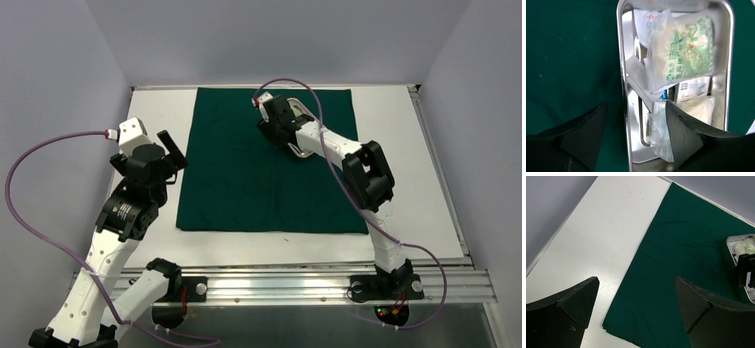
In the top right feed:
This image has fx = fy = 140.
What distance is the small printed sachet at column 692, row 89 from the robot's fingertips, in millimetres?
I'd put it at 90 millimetres.
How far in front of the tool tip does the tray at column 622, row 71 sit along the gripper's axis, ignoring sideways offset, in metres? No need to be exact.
0.03 metres along the approach axis.
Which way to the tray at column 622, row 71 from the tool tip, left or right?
From what I can see, left.
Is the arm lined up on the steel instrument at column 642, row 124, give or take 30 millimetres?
no
